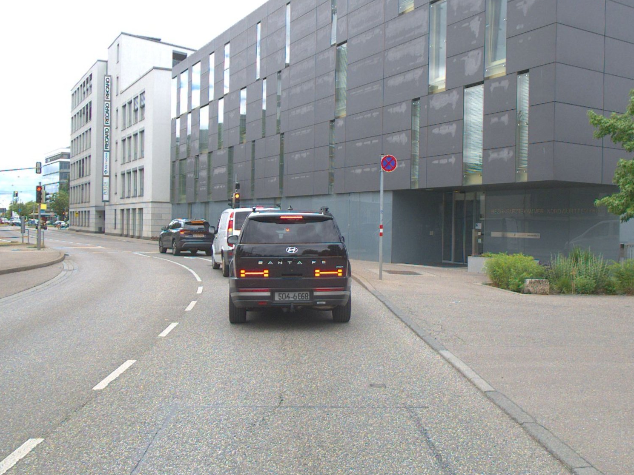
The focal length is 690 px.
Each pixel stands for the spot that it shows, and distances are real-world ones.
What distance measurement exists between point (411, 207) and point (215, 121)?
70.7ft

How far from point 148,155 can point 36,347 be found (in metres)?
55.6

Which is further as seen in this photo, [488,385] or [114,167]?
[114,167]

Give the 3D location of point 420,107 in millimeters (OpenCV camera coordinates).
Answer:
(3786, -4552, 25109)

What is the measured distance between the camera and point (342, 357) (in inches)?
313

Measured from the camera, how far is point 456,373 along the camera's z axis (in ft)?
23.7

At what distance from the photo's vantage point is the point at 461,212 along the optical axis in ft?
94.0

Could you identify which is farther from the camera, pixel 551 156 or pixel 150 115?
pixel 150 115

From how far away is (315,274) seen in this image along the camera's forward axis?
982 cm

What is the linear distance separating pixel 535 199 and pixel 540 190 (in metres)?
0.40

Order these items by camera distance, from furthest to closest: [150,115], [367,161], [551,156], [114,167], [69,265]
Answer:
1. [114,167]
2. [150,115]
3. [367,161]
4. [69,265]
5. [551,156]

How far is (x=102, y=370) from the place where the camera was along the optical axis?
7.24 meters

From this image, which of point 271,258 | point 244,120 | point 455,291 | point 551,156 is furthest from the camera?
point 244,120

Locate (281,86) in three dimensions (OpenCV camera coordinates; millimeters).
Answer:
(-1904, -7699, 36544)

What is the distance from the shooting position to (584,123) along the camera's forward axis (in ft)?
66.1

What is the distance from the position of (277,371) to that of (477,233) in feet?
63.8

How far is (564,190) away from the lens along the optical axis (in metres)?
23.2

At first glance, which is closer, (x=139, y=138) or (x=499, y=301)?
(x=499, y=301)

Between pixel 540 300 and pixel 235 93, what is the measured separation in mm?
31737

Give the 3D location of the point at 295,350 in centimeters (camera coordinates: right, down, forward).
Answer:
(-26, 131, 844)

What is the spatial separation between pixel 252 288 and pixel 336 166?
21.4 meters

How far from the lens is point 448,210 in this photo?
2828cm

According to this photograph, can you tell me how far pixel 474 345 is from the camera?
28.4 ft
